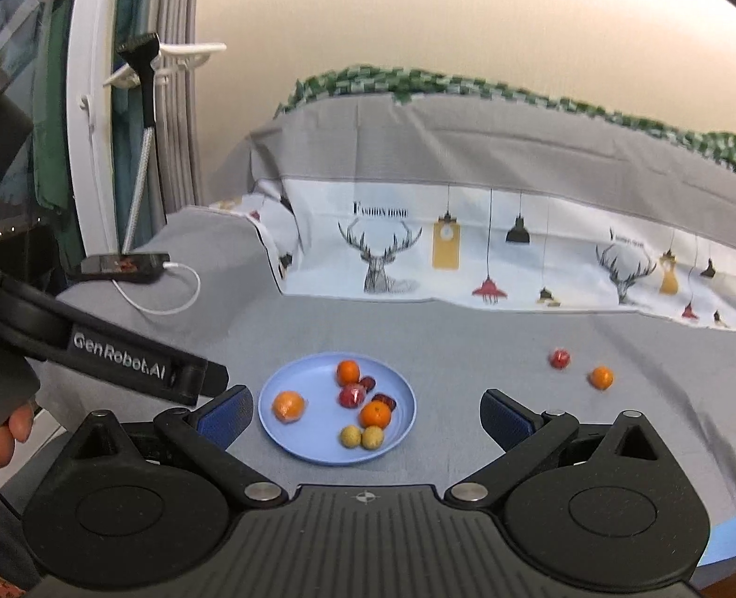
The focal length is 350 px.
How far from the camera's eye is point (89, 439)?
0.064m

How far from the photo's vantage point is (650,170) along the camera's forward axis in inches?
24.00

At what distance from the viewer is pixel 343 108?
761 millimetres

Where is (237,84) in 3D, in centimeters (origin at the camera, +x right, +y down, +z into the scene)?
(-41.3, -68.4, 91.0)

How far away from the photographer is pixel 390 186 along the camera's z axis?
770mm

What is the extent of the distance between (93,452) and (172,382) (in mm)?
59

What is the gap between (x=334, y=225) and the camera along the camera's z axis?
78.3cm

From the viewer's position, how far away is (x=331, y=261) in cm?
78.6

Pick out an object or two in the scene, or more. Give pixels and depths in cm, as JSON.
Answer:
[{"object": "green checked fabric", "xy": [417, 82], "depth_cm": 75.1}]

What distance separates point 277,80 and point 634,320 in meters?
1.143

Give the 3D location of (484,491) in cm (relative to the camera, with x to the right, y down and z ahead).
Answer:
(2.2, 3.6, 5.6)

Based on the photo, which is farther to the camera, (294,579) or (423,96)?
(423,96)

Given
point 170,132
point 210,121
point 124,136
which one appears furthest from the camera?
point 210,121

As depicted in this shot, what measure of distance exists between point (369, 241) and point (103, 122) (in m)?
0.923

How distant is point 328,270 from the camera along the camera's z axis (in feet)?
2.558

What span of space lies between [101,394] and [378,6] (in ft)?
3.524

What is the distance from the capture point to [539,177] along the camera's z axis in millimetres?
687

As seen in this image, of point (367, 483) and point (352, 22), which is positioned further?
point (352, 22)
